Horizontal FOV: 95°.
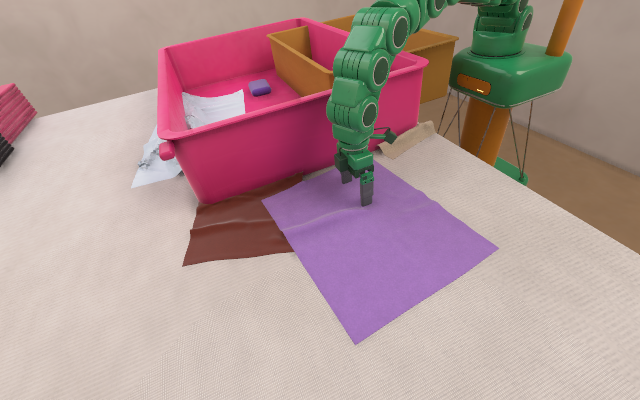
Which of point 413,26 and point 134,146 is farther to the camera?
point 134,146

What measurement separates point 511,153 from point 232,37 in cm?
190.6

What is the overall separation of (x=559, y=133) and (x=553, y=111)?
0.520ft

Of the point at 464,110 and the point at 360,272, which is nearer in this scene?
the point at 360,272

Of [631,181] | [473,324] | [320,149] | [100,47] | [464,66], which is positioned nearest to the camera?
[473,324]

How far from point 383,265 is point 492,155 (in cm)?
103.3

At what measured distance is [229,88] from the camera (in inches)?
56.45

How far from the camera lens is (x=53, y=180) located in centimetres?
100.3

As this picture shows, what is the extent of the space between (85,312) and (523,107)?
2.742 meters

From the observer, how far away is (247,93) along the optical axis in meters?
1.353

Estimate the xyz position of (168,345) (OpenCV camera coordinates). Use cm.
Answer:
(-26.7, 25.6, 51.9)

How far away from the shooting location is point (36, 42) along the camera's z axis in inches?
89.04

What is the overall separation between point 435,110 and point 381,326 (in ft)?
8.330

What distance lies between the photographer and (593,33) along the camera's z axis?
1689mm

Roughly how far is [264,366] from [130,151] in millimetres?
984

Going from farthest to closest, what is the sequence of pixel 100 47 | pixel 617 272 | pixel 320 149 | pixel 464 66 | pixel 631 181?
pixel 100 47 > pixel 631 181 > pixel 464 66 > pixel 320 149 > pixel 617 272

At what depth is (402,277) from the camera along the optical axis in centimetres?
56.3

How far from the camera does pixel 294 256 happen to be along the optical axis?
0.633 m

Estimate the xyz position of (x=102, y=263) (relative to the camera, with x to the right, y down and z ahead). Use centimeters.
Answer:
(-50.6, 14.8, 68.6)

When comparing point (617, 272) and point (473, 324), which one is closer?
point (473, 324)

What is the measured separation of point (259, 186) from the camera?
0.805 m

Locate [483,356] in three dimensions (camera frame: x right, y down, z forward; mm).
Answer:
(248, 237, 446)

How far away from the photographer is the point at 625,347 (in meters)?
0.433
